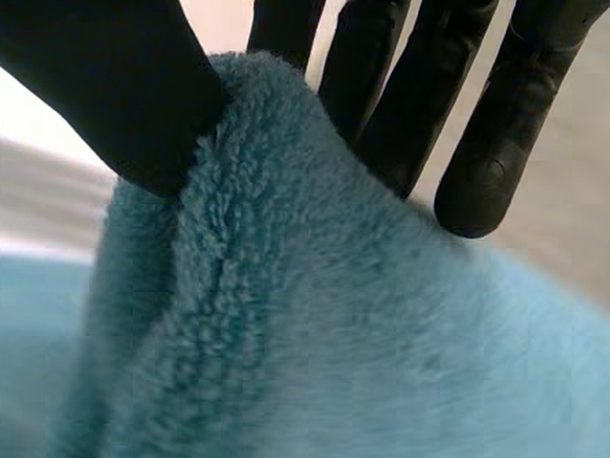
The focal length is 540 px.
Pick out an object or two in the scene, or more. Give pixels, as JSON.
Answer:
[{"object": "cloth", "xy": [324, 364]}]

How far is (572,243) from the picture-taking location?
616 mm

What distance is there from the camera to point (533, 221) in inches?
25.38

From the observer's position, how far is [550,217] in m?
0.633

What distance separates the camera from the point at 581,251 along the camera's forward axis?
0.608 meters
